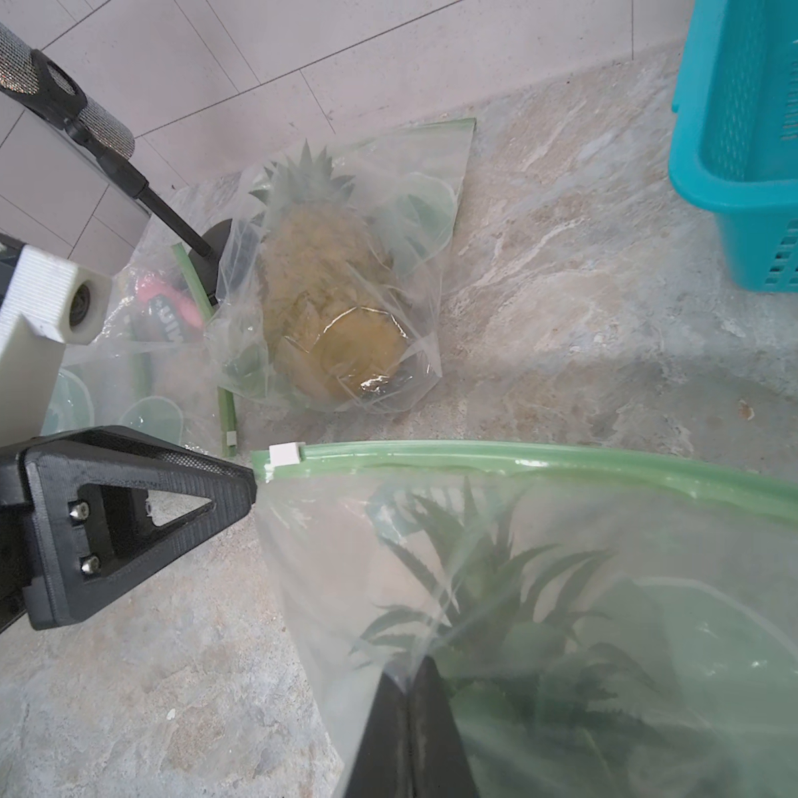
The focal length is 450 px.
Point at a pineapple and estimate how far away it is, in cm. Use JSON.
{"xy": [335, 336], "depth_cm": 28.5}
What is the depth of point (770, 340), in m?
0.260
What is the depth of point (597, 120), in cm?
38.1
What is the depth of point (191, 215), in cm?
66.2
